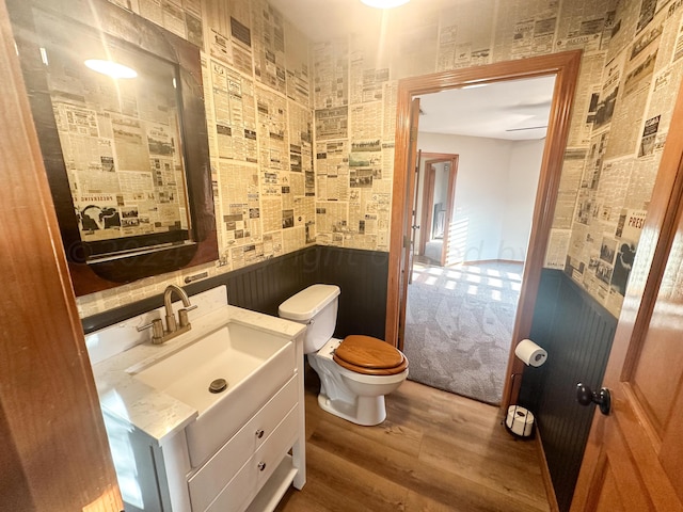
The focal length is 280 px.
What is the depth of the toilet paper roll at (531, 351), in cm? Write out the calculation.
Edges: (517, 344), (544, 363)
Actual size ≈ 17.5 cm
Size in pixels = √((544 − 517)² + (363 − 344)²) = 33 px
Distance from the camera = focal length × actual size ÷ size in pixels = 280 × 17.5 ÷ 33 = 148.5 cm
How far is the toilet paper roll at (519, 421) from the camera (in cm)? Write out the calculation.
Edges: (519, 405), (519, 437)
Actual size ≈ 18.0 cm
Size in pixels = 437 − 405 = 32 px
Distance from the camera = focal length × actual size ÷ size in pixels = 280 × 18.0 ÷ 32 = 157.5 cm
